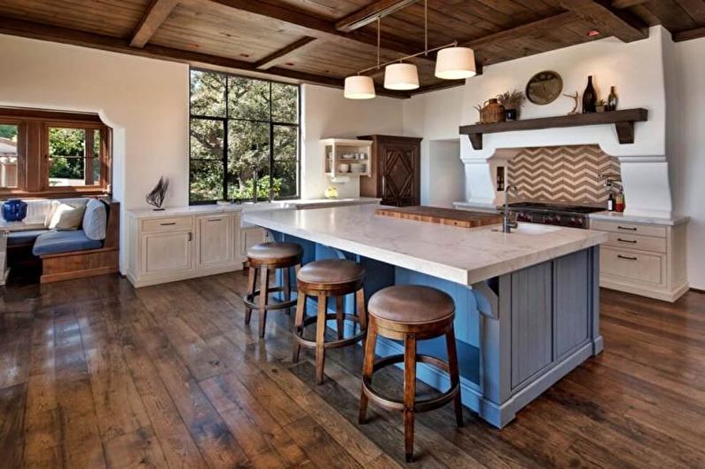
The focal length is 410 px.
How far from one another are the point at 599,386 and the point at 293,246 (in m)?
2.25

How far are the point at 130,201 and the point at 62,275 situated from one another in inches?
45.4

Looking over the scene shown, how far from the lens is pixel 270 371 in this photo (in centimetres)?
265

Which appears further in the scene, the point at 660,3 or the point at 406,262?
the point at 660,3

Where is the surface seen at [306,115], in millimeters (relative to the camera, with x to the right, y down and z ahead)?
(-708, -1824, 6336)

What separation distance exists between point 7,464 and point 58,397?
0.57m

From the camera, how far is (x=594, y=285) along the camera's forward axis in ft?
9.12

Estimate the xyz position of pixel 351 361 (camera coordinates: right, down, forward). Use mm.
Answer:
(-6, 859, 2795)

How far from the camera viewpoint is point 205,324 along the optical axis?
3.46 m

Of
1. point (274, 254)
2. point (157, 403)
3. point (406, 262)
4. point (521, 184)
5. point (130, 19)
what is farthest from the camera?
point (521, 184)

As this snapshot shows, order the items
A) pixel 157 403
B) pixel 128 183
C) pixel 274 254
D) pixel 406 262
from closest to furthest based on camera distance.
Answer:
pixel 406 262 < pixel 157 403 < pixel 274 254 < pixel 128 183

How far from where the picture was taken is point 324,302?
2484mm

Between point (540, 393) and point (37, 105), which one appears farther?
point (37, 105)

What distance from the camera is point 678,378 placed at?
8.37ft

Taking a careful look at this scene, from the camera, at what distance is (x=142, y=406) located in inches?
88.4

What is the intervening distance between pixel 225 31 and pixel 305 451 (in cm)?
420

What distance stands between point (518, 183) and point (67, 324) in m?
5.67

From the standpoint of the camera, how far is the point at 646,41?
4125 mm

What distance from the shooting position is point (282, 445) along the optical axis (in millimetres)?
1931

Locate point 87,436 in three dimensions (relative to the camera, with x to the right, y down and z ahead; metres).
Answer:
(-1.28, 0.97, 1.99)

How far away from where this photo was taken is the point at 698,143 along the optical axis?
4.29 m

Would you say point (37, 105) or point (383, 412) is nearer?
point (383, 412)

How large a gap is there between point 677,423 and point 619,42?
12.8ft
